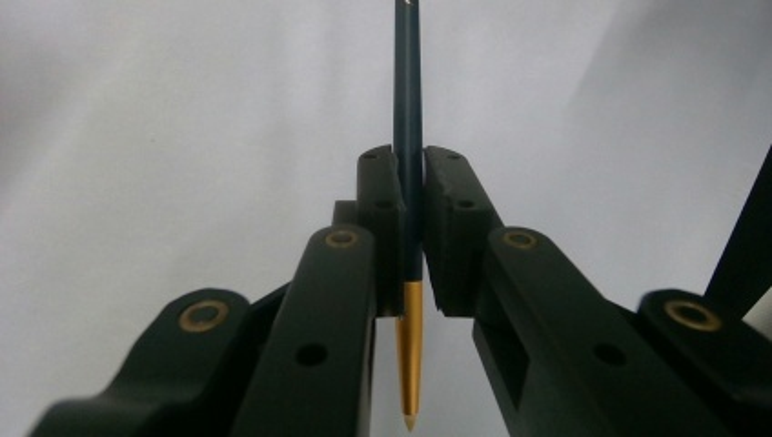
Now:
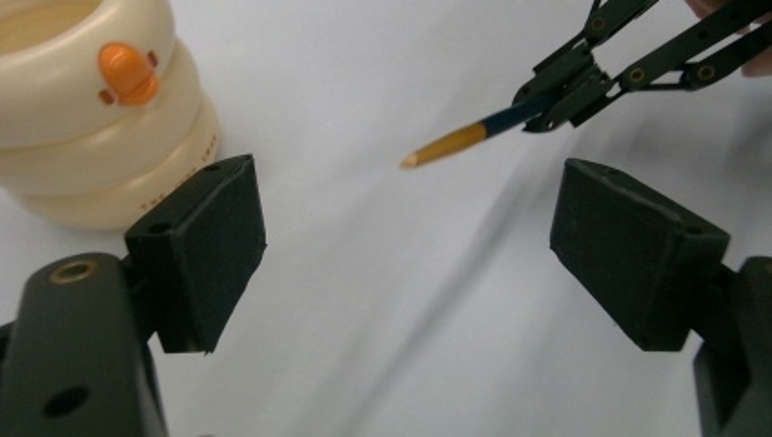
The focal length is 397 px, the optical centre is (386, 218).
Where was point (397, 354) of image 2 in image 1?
hidden
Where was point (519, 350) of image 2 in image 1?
hidden
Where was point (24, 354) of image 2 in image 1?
on the gripper
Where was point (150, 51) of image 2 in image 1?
out of view
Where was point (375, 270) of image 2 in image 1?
[252, 216]
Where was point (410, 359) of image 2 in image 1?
hidden
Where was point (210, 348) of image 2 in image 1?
on the gripper
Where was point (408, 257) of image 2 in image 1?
[296, 191]
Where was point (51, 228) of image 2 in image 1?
out of view
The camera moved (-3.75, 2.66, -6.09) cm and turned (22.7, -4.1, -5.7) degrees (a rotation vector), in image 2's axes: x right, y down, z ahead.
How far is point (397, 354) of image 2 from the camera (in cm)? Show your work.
Match in image 1: hidden, so can't triangulate
Estimated depth ≈ 18.5 cm
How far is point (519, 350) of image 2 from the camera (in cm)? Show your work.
Match in image 1: hidden, so can't triangulate
Estimated depth ≈ 19.0 cm
